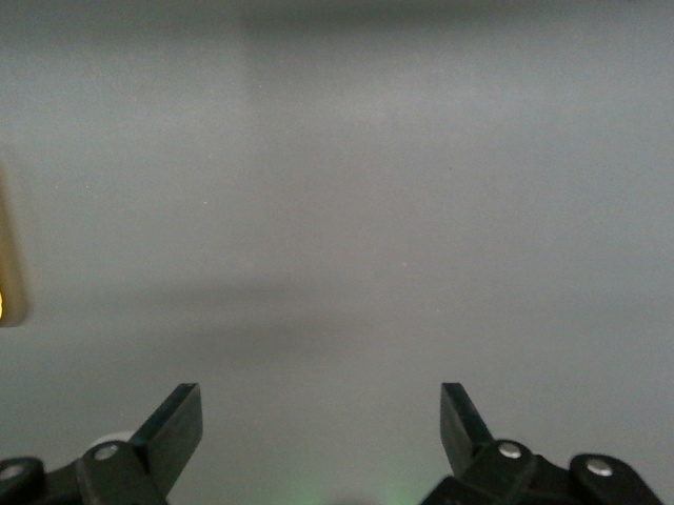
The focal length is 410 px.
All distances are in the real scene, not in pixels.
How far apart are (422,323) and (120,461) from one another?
53.8cm

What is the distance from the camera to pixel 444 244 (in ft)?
1.904

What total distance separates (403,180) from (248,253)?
0.242 m

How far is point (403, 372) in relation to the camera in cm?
62.4

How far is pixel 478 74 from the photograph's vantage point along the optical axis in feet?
1.742

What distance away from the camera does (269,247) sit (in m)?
0.582

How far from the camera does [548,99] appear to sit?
21.16 inches

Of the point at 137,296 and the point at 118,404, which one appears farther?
the point at 118,404

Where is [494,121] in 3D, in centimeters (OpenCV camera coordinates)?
(20.7, -17.8, 54.3)

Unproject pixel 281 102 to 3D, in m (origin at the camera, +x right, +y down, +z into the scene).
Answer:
(-0.077, -0.201, 0.539)

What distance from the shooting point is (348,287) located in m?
0.595

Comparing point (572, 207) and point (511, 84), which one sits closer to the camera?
point (511, 84)

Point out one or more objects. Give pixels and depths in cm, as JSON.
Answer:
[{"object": "tray", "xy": [8, 263], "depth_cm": 58.9}]

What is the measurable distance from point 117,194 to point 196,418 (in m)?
0.513

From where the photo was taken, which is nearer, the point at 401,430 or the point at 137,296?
the point at 137,296

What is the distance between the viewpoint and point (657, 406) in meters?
0.635

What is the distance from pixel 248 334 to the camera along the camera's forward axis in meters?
0.611

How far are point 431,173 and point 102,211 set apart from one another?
1.521 feet
